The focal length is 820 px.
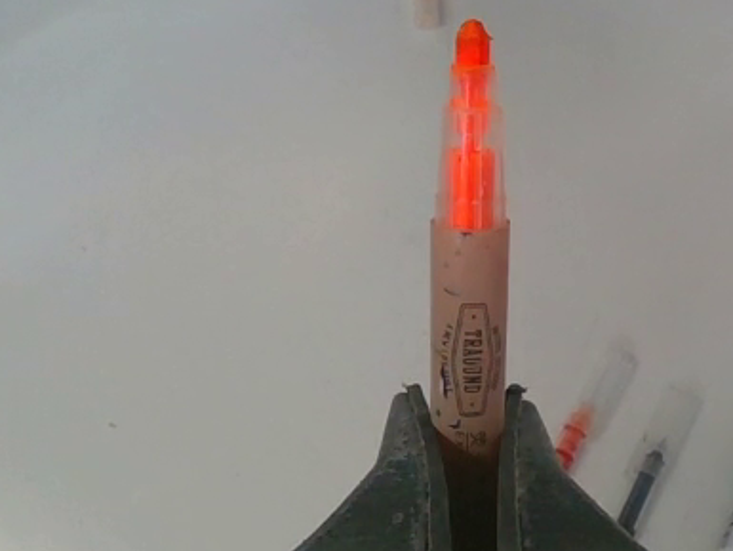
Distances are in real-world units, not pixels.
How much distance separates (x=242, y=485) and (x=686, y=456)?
7.01 inches

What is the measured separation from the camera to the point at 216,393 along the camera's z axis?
0.347m

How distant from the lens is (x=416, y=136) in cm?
40.1

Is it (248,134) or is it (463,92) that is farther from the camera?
(248,134)

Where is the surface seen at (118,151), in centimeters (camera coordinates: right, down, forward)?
(-11.4, -5.7, 40.8)

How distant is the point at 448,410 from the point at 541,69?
0.333 metres

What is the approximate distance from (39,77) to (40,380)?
0.161 m

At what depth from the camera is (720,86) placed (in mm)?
403

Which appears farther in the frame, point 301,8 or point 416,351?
point 301,8

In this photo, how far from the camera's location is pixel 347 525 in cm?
8.8

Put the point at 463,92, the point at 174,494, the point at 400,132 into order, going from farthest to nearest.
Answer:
the point at 400,132
the point at 174,494
the point at 463,92

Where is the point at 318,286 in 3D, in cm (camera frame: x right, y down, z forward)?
(-1.9, 0.5, 36.7)

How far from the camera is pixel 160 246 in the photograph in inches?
15.04

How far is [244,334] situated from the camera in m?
0.359

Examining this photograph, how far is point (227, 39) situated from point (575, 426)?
10.32 inches

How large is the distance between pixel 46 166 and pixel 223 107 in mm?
85

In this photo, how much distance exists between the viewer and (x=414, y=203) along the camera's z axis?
38.3 cm

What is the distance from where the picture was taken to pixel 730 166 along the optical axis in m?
0.381

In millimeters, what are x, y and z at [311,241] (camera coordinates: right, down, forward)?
(-23, -15, 378)

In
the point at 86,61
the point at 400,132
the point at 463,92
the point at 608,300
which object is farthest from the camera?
the point at 86,61

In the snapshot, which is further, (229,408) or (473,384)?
(229,408)

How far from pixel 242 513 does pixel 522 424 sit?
225 mm

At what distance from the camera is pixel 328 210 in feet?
1.263
